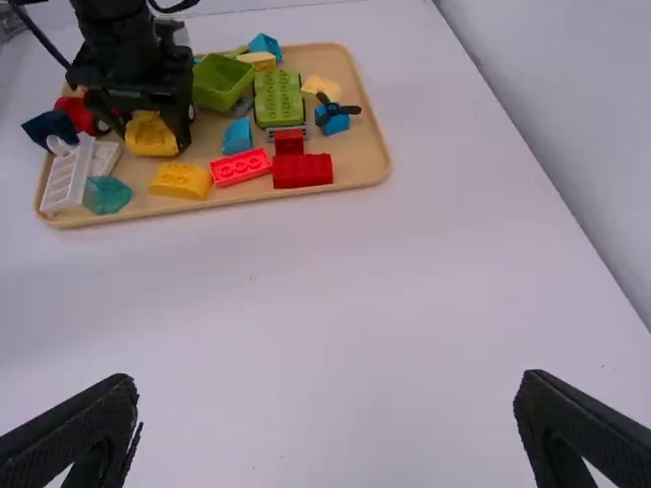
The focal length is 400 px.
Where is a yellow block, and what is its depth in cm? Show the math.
Position in the image: (177, 180)
Edge pixels: (155, 177), (210, 185)
Apparent span = √((210 - 155)² + (185 - 177)²) = 56 px
Actual span ≈ 5.7 cm
Depth = focal length · actual span / apparent span = 400 · 5.7 / 56 = 40.7 cm
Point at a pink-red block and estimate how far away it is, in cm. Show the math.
Position in the image: (231, 170)
Edge pixels: (212, 176), (268, 158)
Apparent span = √((268 - 212)² + (176 - 158)²) = 59 px
Actual span ≈ 6.4 cm
Depth = focal length · actual span / apparent span = 400 · 6.4 / 59 = 43.4 cm
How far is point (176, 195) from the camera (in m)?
0.419
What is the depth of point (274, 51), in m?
0.538
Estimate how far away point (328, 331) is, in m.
0.353
